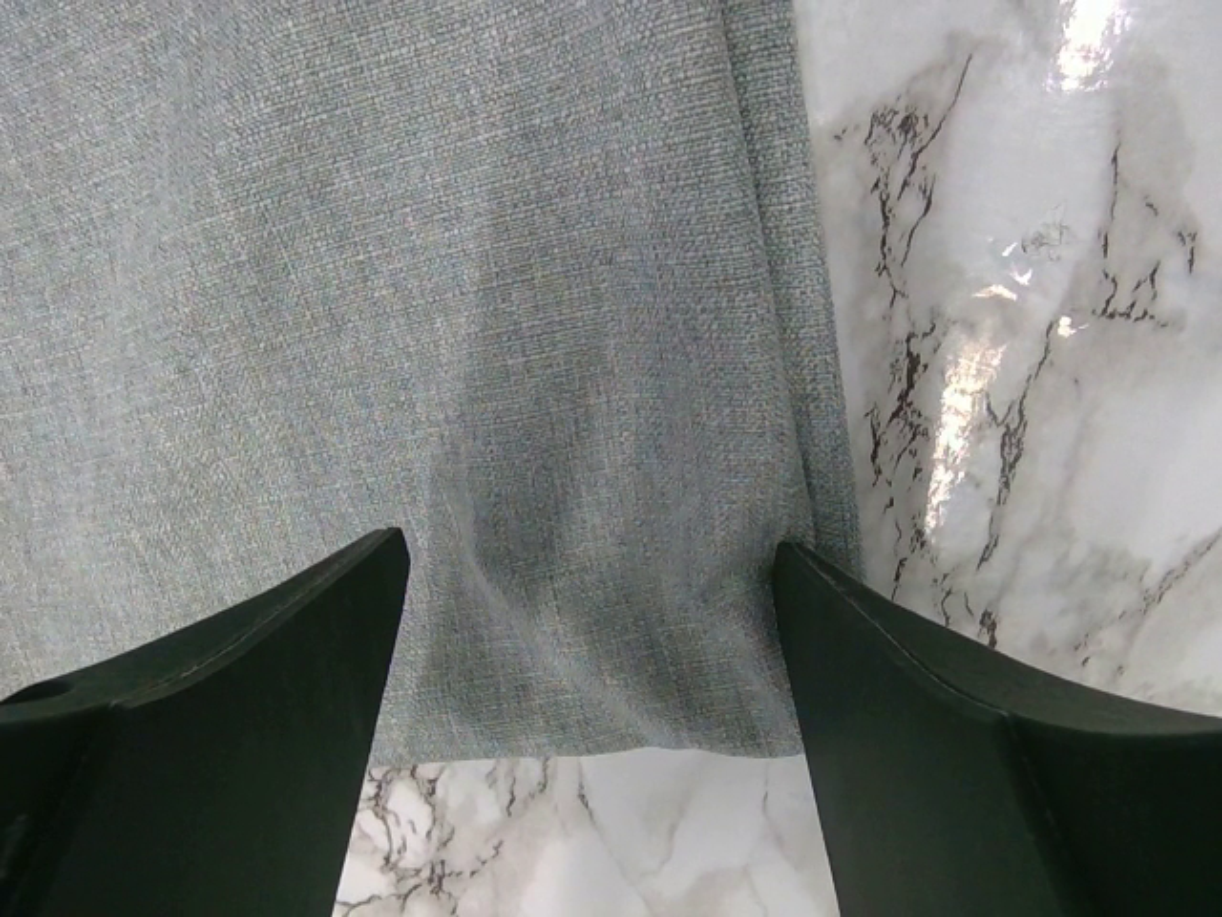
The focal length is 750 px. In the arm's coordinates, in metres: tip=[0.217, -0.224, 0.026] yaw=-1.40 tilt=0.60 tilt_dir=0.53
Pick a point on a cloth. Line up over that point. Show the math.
Cloth: pixel (461, 272)
Where the gripper would land: (591, 550)
Error right in the image ≈ -0.027 m
Error up in the image ≈ 0.054 m
Image right, in the arm's axes = (cos(yaw), sin(yaw)) = (cos(-1.40), sin(-1.40)) = (0.170, -0.985)
Image up, in the arm's axes = (-sin(yaw), cos(yaw)) = (0.985, 0.170)
Move = error right × image right + error up × image up = -0.027 × (0.170, -0.985) + 0.054 × (0.985, 0.170) = (0.049, 0.036) m
New position = tip + move = (0.217, -0.224) + (0.049, 0.036) = (0.266, -0.188) m
Length of the move = √(0.049² + 0.036²) = 0.061 m
Lined up already (within 0.02 m)? 0.061 ≥ 0.02, so no
